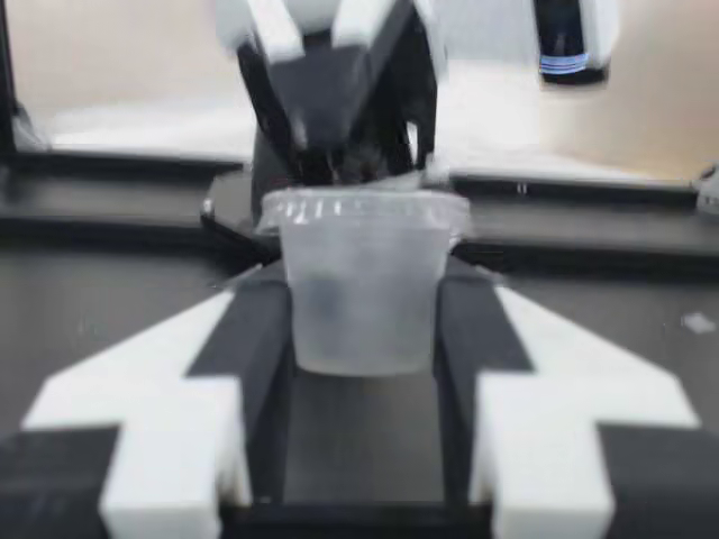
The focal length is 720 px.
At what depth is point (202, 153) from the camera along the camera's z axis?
76.3cm

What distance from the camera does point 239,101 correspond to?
0.803 meters

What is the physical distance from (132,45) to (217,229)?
30.8cm

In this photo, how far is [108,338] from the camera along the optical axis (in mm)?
440

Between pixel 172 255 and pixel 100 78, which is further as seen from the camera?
pixel 100 78

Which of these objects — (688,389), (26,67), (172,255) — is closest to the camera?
(688,389)

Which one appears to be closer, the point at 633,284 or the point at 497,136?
the point at 633,284

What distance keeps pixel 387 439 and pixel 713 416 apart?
0.195 metres

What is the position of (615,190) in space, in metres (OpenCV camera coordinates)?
(0.254, -0.088, 0.702)

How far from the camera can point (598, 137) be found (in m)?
0.837

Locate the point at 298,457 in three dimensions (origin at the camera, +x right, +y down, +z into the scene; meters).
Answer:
(-0.028, 0.088, 0.352)

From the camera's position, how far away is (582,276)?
0.569 metres

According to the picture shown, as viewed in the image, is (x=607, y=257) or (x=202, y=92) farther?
(x=202, y=92)

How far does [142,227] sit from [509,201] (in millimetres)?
340

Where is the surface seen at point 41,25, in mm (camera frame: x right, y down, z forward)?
(-313, -253, 709)

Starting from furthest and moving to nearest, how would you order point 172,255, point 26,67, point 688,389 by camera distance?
point 26,67, point 172,255, point 688,389

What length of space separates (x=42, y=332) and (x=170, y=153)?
13.57 inches

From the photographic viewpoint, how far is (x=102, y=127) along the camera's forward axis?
775 millimetres

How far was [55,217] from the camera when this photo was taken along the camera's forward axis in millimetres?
561

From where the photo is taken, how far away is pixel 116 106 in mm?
770

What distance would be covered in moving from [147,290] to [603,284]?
34.5 centimetres

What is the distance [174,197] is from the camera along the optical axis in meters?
0.678

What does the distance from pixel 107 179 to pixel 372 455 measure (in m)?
0.472
